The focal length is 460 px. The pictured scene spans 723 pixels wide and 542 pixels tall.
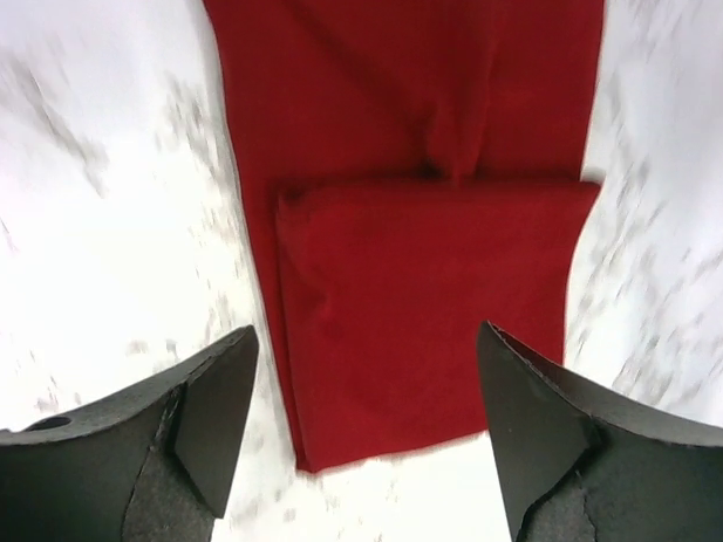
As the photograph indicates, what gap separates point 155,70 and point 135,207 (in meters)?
0.070

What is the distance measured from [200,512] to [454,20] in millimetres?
240

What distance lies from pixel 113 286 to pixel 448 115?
0.207 m

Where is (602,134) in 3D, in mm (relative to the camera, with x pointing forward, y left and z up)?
(303, -162, 92)

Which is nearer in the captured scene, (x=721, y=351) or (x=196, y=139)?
(x=196, y=139)

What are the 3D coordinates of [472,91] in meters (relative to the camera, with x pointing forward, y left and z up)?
(0.243, -0.059, 0.095)

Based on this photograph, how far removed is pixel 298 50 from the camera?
229mm

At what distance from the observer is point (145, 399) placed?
0.281 feet

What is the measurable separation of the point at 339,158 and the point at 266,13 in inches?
3.03

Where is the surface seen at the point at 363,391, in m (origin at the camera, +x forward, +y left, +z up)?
(0.304, -0.002, -0.080)

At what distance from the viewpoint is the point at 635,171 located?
0.322 m

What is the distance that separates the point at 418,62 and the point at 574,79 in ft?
0.348

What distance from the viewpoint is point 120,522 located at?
0.069 metres

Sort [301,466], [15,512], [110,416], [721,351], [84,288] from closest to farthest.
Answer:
[15,512], [110,416], [84,288], [301,466], [721,351]

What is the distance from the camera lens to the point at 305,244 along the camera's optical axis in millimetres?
252

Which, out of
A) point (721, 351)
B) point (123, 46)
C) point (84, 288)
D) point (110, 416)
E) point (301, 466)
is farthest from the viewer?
point (721, 351)

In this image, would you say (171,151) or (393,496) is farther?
(393,496)

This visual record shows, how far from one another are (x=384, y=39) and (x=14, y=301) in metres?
0.238

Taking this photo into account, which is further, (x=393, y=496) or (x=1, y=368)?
(x=393, y=496)

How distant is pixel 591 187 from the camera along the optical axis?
28.5 cm

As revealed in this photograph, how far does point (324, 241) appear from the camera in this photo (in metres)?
0.256

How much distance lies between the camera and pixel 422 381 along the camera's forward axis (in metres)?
0.320

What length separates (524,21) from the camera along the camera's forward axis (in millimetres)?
253
